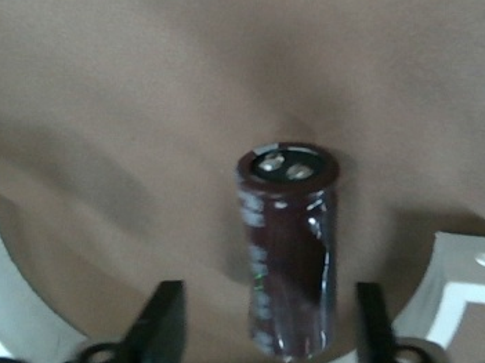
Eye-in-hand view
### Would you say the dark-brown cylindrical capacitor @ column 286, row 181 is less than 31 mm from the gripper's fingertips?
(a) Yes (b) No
b

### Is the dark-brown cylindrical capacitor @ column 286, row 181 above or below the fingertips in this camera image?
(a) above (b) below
a

